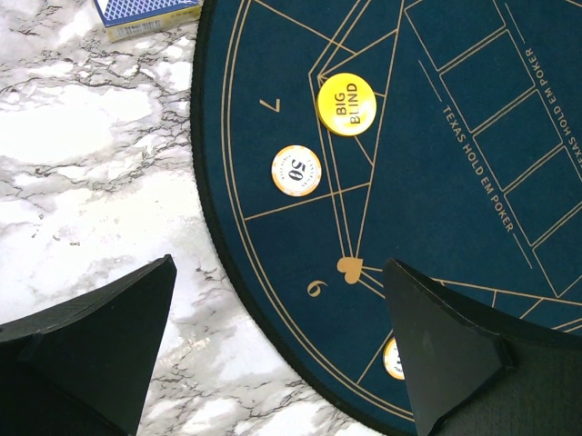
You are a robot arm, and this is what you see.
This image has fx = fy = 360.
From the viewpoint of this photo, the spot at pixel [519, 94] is 13.1in away.
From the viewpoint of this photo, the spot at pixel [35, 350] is 2.7in away.
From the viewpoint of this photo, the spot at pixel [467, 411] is 3.2in away.
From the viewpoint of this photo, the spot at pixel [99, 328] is 3.6in away.
